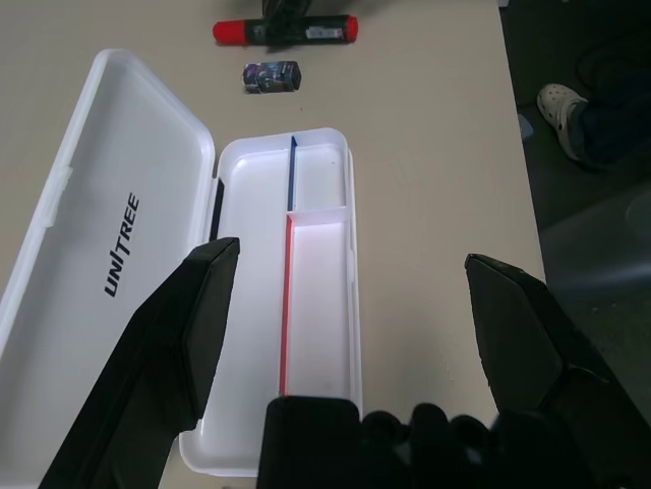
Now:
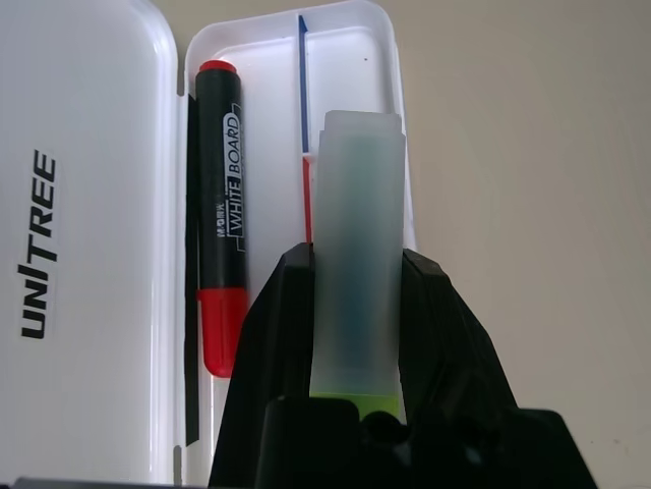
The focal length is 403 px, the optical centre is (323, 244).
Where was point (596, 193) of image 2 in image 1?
[474, 241]
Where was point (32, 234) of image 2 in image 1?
[120, 236]
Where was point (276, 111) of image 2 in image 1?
[273, 191]
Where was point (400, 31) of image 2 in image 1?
[355, 148]
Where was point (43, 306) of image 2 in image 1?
[117, 278]
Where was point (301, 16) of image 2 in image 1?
[293, 136]
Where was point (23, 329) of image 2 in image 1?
[105, 288]
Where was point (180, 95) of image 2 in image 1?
[213, 177]
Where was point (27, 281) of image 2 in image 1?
[113, 261]
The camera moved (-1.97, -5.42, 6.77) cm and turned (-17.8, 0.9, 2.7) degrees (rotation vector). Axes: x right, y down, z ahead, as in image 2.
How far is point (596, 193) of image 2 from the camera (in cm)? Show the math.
In image 1: (474, 241)
Lens distortion: small
Corrected for the turn = (474, 241) rotated by (17.8, -0.9, -2.7) degrees = (472, 104)
Parallax in x = 472 − 596 = -124 px
Pixels from centre = 472 − 323 = 149 px
Depth = (focal length × move right − pixels from centre × move ahead) / parallax = (403 × (-1.97) − 149 × 6.77) / (-124) = (-793.91 − 1008.73) / (-124) = -1802.64 / (-124) = 14.5 cm
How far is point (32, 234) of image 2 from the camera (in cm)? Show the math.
In image 1: (120, 236)
Lens distortion: small
Corrected for the turn = (120, 236) rotated by (17.8, -0.9, -2.7) degrees = (98, 116)
Parallax in y = 116 − 234 = -118 px
Pixels from centre = 116 − 244 = -128 px
Depth = (focal length × move down − pixels from centre × move ahead) / parallax = (403 × (-5.42) − (-128) × 6.77) / (-118) = (-2184.26 − (-866.56)) / (-118) = -1317.7 / (-118) = 11.2 cm
